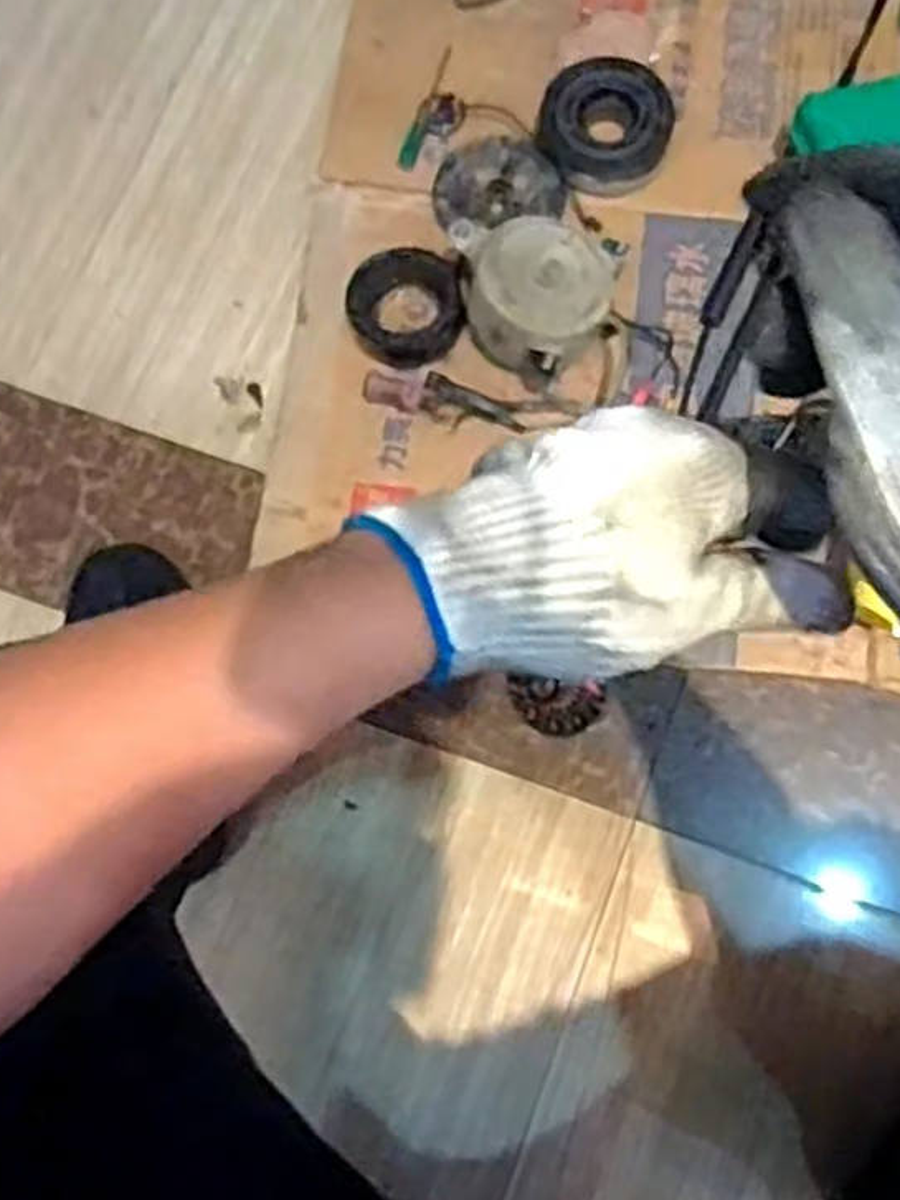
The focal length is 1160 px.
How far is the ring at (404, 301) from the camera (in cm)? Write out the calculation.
Endpoints: (404, 246), (404, 372)
Actual size ≈ 9.7 cm
Size in the image = 372 - 246 = 126 px
Distance from the camera = focal length * actual size / size in the image = 1160 * 9.7 / 126 = 89.3 cm
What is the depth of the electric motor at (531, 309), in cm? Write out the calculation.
Endpoints: (540, 216), (540, 380)
Actual size ≈ 12.3 cm
Size in the image = 380 - 216 = 164 px
Distance from the camera = focal length * actual size / size in the image = 1160 * 12.3 / 164 = 87.0 cm
